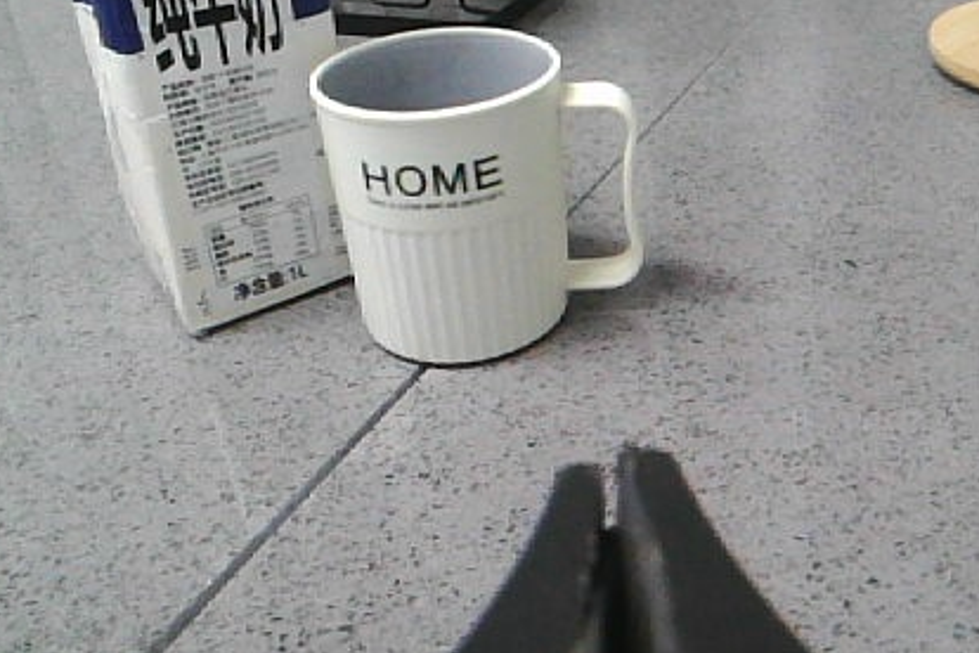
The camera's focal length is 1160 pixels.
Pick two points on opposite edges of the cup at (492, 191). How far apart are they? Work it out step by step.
Actual span ≈ 11.4 cm
Endpoints: (455, 29), (528, 343)
Span in the image = √((528 - 455)² + (343 - 29)²) = 322 px
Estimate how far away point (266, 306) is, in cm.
43.8
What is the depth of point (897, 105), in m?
0.577
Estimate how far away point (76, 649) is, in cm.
30.1
